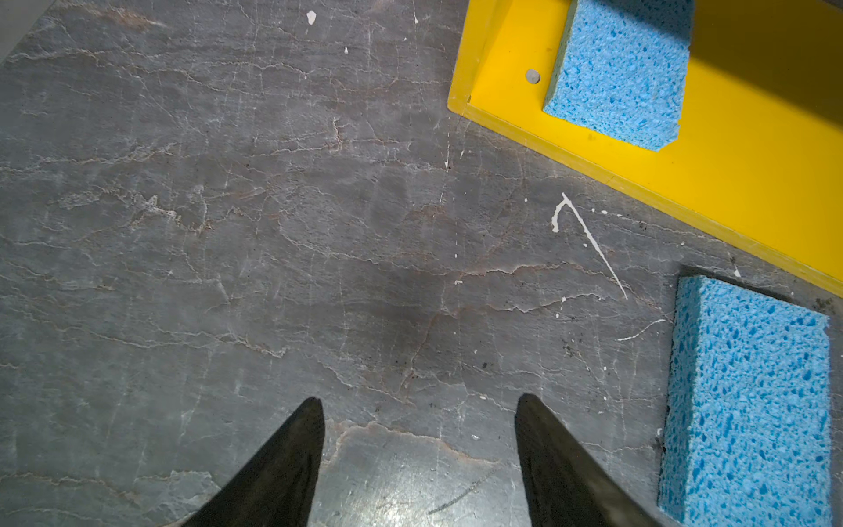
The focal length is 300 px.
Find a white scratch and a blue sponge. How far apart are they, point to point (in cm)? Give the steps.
White scratch: pixel (566, 202), depth ≈ 18.6 cm
Blue sponge: pixel (616, 90), depth ≈ 17.4 cm
Offset across the image ≈ 6.4 cm
Depth offset = 18.6 - 17.4 = 1.2 cm
Straight-line distance = √(offset across the image² + depth offset²) = √(6.4² + 1.2²) = 6.5 cm
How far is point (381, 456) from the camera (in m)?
0.151
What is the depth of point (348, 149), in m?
0.183
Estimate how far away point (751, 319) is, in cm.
16.3
